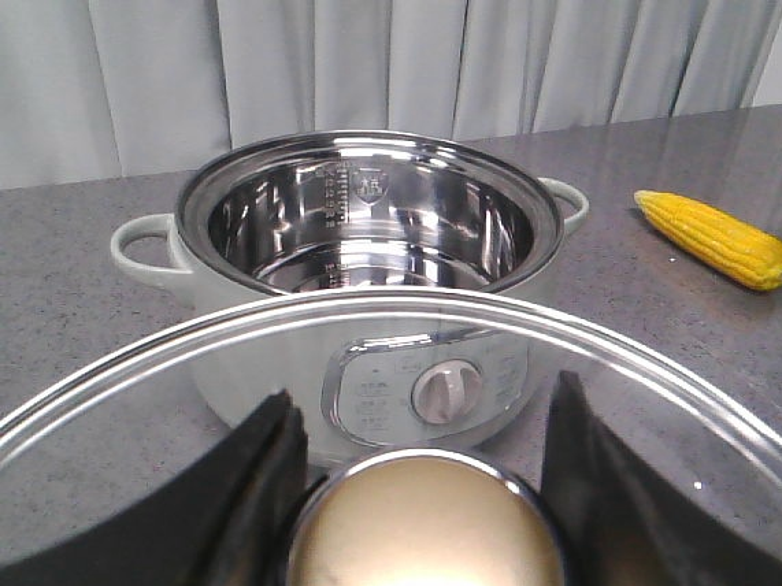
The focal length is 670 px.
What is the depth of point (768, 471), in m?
0.165
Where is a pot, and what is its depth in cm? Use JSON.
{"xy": [321, 211], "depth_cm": 51.2}
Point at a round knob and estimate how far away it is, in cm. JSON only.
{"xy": [448, 386], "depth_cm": 34.7}
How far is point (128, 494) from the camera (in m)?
0.386
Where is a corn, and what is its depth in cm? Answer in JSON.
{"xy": [747, 253], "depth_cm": 60.9}
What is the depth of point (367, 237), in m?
0.527
